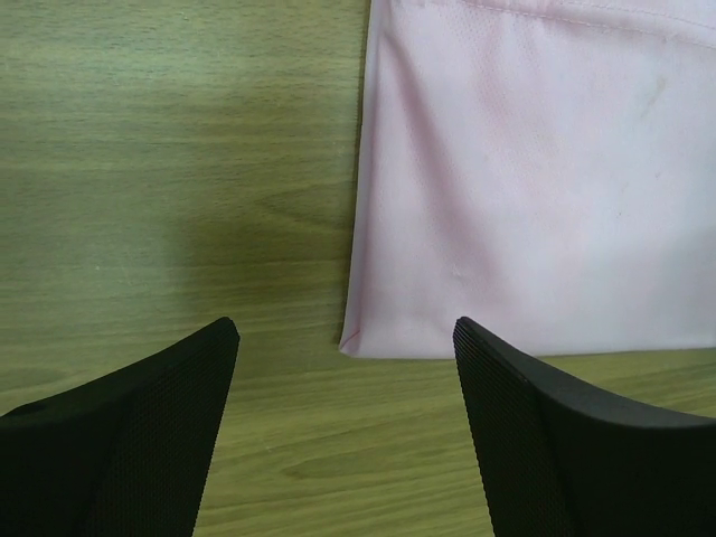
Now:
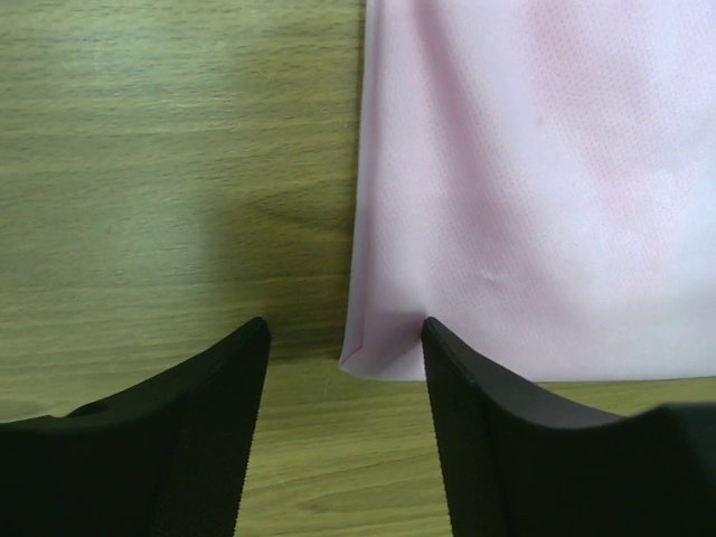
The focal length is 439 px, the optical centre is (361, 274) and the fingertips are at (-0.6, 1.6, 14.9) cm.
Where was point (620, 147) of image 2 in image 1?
[541, 176]
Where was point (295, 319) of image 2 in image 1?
[286, 298]
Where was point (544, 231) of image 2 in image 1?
[494, 237]
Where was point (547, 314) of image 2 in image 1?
[500, 302]
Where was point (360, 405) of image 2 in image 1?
[338, 375]
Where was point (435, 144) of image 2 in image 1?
[416, 176]
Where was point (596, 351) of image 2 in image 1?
[536, 331]
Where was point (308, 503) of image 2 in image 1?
[290, 470]
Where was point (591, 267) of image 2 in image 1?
[528, 265]
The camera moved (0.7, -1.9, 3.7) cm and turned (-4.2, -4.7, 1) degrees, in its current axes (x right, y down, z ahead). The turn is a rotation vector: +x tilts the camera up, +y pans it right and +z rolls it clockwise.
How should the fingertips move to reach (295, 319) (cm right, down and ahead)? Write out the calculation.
Same point in image 1: (286, 298)
Lens distortion: small
With the camera's turn undone = (286, 298) rotated by (4.2, 4.7, -1) degrees = (323, 267)
Shift in y = 267 - 319 = -52 px
Pixels from centre = 267 - 274 = -7 px
Depth = (focal length · move down - pixels from centre · move ahead) / shift = (439 · (-1.9) - (-7) · 3.7) / (-52) = (-834.1 - (-25.9)) / (-52) = -808.2 / (-52) = 15.5 cm
Right of the camera = (x - centre x) · depth / focal length = (295 - 361) · 15.5 / 439 = -2.3 cm
Down from the camera = (y - centre y) · depth / focal length = (319 - 274) · 15.5 / 439 = 1.6 cm
From the fingertips = (right, down, depth) - fingertips = (-2.3, 1.6, 15.5) - (-0.6, 1.6, 14.9) = (-1.7, 0.0, 0.6) cm
Between the fingers? yes
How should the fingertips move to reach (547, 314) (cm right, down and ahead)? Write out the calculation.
Same point in image 1: (500, 302)
Lens distortion: small
With the camera's turn undone = (500, 302) rotated by (4.2, 4.7, -1) degrees = (541, 267)
Shift in y = 267 - 314 = -47 px
Pixels from centre = 267 - 274 = -7 px
Depth = (focal length · move down - pixels from centre · move ahead) / shift = (439 · (-1.9) - (-7) · 3.7) / (-47) = (-834.1 - (-25.9)) / (-47) = -808.2 / (-47) = 17.2 cm
Right of the camera = (x - centre x) · depth / focal length = (547 - 361) · 17.2 / 439 = 7.3 cm
Down from the camera = (y - centre y) · depth / focal length = (314 - 274) · 17.2 / 439 = 1.6 cm
From the fingertips = (right, down, depth) - fingertips = (7.3, 1.6, 17.2) - (-0.6, 1.6, 14.9) = (7.9, 0.0, 2.3) cm
Between the fingers? no
